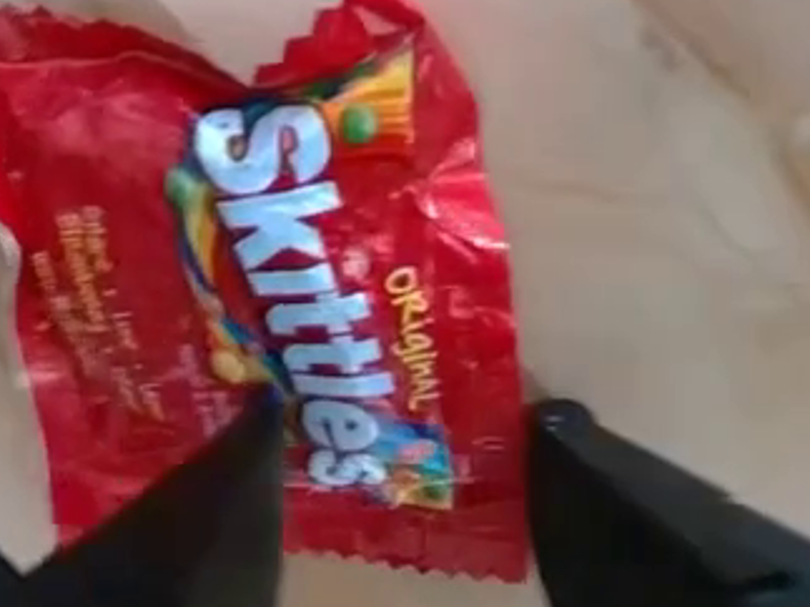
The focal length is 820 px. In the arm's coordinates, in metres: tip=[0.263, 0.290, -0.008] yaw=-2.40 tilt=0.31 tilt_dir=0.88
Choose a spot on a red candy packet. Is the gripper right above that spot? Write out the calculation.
Red candy packet: pixel (254, 226)
Going straight down, the gripper lands at: (418, 433)
Gap right in the image ≈ -0.016 m
Gap up in the image ≈ 0.032 m
Image right, in the arm's axes = (cos(yaw), sin(yaw)) = (cos(-2.40), sin(-2.40)) = (-0.737, -0.675)
Image up, in the arm's axes = (-sin(yaw), cos(yaw)) = (0.675, -0.737)
Move = gap right * image right + gap up * image up = -0.016 * (-0.737, -0.675) + 0.032 * (0.675, -0.737) = (0.033, -0.013) m
Target = tip + move = (0.263, 0.290) + (0.033, -0.013) = (0.296, 0.277) m
Distance to move = sqrt(0.033^2 + (-0.013)^2) = 0.035 m
Lined up (within 0.02 m)? 0.035 >= 0.02, so no
